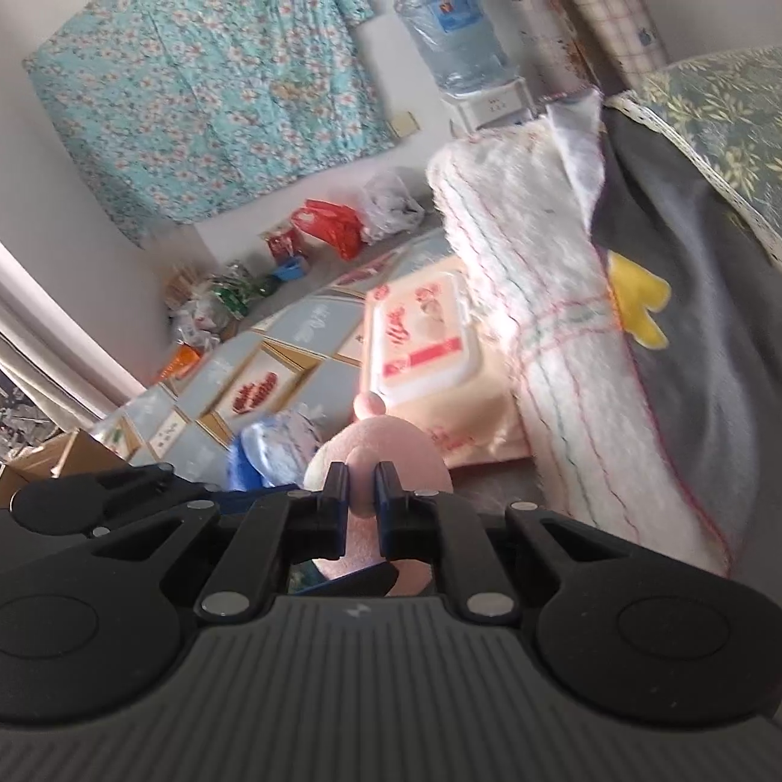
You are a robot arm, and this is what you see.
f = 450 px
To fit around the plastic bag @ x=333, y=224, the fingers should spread 0.16 m.
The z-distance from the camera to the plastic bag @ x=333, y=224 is 1.62 m.
